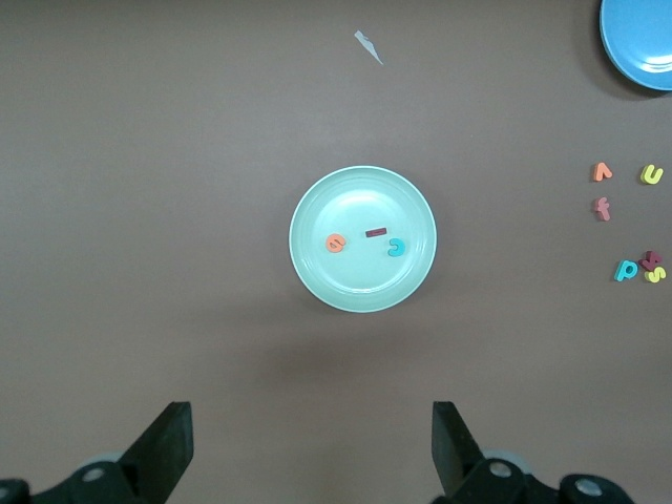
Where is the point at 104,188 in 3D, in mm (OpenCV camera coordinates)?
(-321, -93, 552)

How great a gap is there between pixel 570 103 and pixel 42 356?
0.82m

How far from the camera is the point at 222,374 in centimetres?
58.9

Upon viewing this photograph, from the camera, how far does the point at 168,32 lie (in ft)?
1.74

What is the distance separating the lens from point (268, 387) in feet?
1.95

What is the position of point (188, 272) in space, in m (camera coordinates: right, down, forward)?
(-0.211, 0.022, 0.570)

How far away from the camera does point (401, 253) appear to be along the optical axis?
56.6 cm

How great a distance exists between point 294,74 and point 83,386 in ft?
1.76

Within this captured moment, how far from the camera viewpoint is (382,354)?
0.59 meters

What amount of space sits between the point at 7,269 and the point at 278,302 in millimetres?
379

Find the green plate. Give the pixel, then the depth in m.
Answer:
(358, 282), 0.573 m

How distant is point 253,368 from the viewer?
0.59 m

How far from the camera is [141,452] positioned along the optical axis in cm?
11.5

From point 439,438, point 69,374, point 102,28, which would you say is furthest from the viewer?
point 69,374

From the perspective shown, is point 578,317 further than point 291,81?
Yes

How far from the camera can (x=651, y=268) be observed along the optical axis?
0.58 metres

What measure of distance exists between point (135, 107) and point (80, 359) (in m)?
0.36

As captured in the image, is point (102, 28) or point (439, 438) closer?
point (439, 438)
